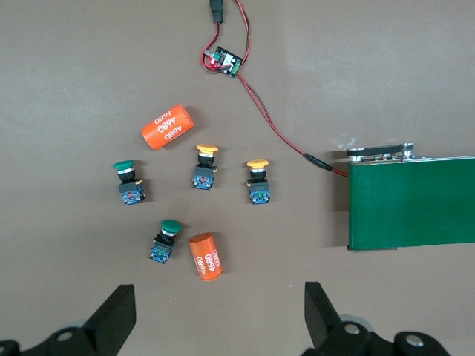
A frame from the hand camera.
would the orange cylinder at <174, 122> be more than 0.02 meters across
a. Yes b. No
a
What is the longest dimension of the orange cylinder at <174, 122>?
a. 0.041 meters b. 0.084 meters
b
